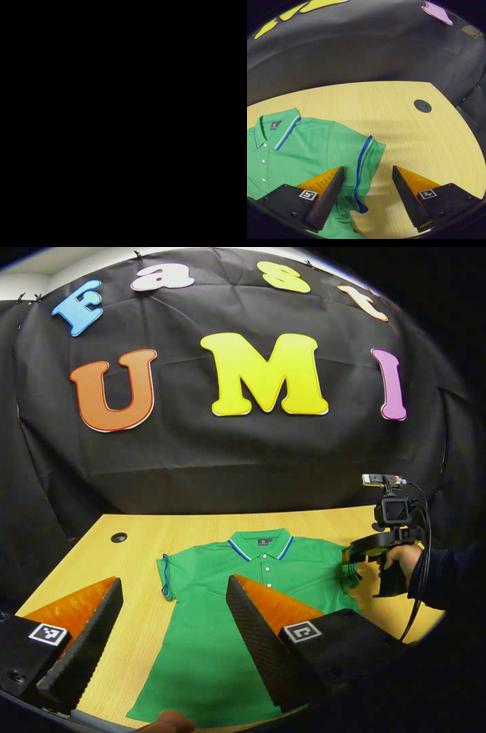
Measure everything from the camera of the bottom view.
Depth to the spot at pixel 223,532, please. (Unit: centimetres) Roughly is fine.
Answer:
about 60 centimetres
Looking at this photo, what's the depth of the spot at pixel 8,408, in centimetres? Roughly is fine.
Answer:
about 34 centimetres
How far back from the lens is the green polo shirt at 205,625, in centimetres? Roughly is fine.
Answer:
about 32 centimetres
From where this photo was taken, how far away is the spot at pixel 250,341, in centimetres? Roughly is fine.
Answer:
about 48 centimetres
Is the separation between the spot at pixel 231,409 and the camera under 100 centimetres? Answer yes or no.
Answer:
yes
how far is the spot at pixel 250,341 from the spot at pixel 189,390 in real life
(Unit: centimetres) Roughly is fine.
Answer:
about 25 centimetres
